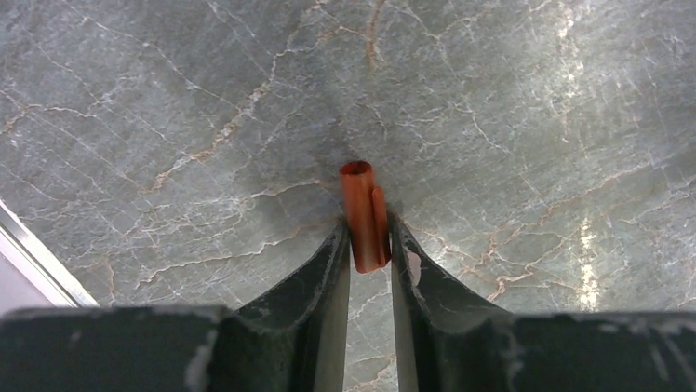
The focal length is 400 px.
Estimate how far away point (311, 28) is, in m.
0.115
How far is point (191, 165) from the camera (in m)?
0.137
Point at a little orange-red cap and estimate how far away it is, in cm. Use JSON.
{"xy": [364, 214], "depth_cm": 13.4}
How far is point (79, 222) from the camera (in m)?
0.149
